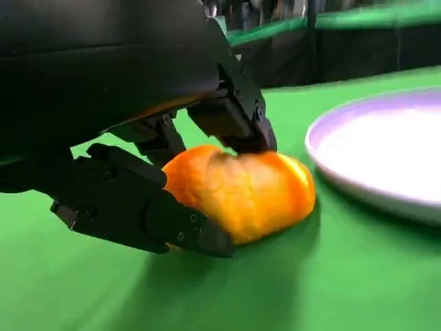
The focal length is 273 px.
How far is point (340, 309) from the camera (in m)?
0.109
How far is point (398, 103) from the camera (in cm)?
26.1
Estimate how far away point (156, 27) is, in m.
0.071
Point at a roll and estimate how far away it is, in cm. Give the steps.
Pixel: (241, 194)
Edge pixels: (232, 242), (242, 154)
Span in pixels = √((242 - 232)² + (242 - 154)²) = 89 px
True span ≈ 4.5 cm
Depth = focal length × true span / span in pixels = 273 × 4.5 / 89 = 13.8 cm
